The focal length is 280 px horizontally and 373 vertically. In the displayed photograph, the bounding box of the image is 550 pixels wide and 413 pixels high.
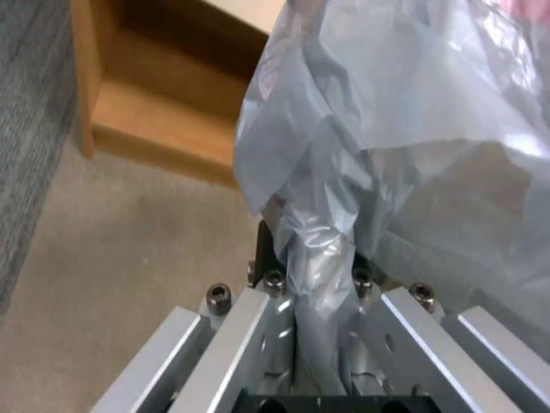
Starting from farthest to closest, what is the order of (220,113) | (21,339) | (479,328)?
(220,113)
(21,339)
(479,328)

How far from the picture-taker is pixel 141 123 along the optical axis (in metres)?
0.470

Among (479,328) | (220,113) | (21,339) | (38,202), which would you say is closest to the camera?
(479,328)

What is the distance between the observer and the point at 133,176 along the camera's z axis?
493mm

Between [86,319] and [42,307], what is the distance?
2.09 inches

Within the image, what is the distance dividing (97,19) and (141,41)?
7.02 inches

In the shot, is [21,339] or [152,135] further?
[152,135]

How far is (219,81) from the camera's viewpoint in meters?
0.605

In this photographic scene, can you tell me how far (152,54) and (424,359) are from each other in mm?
602

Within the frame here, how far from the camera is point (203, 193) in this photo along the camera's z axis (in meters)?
0.546

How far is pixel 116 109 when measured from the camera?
1.498ft

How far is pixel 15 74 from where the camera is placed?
469mm

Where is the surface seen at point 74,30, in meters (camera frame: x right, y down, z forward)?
(-0.244, -0.159, 0.335)

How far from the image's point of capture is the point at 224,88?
1.977ft

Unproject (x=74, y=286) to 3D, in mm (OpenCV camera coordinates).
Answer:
(-286, 85, 394)

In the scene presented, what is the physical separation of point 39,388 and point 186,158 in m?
0.308

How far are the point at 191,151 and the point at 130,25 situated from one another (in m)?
0.240

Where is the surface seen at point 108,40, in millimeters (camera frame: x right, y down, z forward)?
(-279, -207, 463)

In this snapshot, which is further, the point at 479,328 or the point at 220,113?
the point at 220,113

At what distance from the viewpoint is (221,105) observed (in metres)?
0.577

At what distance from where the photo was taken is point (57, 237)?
1.332ft

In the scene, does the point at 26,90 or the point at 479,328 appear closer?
the point at 479,328

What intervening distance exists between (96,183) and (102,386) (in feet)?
0.775
